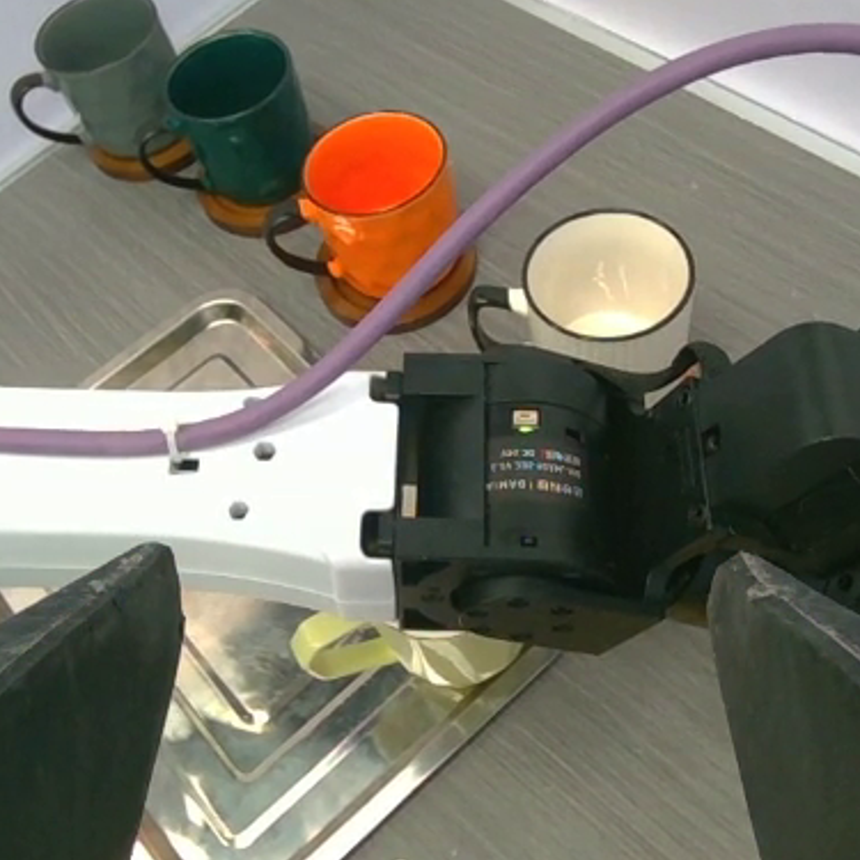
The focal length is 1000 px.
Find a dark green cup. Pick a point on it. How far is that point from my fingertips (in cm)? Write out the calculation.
Where the fingertips would meet: at (442, 575), depth ≈ 14.9 cm
Dark green cup: at (235, 97), depth ≈ 70.3 cm
Ahead = object depth - fingertip depth = 70.3 - 14.9 = 55.4 cm
Right of the fingertips ≈ -15.9 cm
Down from the fingertips ≈ -27.2 cm
Straight-line distance = sqrt(ahead^2 + right^2 + down^2) = sqrt(55.4^2 + (-15.9)^2 + (-27.2)^2) = 63.7 cm
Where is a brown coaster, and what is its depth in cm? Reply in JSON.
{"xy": [335, 287], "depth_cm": 65.5}
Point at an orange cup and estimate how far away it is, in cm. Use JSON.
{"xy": [377, 202], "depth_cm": 61.7}
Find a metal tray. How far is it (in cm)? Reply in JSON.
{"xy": [294, 753], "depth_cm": 51.9}
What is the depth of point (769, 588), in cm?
12.5
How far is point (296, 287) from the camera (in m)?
0.678
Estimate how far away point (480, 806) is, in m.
0.494
